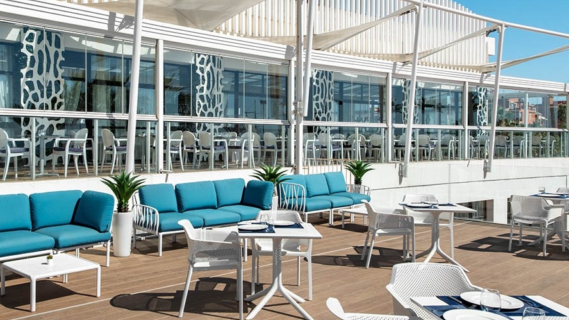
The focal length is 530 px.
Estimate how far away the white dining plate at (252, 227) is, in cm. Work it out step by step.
Endpoints: (237, 228), (267, 226)
Real span ≈ 29.6 cm
Span in pixels = √((267 − 237)² + (228 − 226)²) = 30 px
Depth = focal length × real span / span in pixels = 530 × 29.6 / 30 = 522.9 cm
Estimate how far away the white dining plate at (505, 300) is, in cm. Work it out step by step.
Endpoints: (460, 294), (524, 304)
Real span ≈ 37.5 cm
Span in pixels = √((524 − 460)² + (304 − 294)²) = 65 px
Depth = focal length × real span / span in pixels = 530 × 37.5 / 65 = 305.8 cm
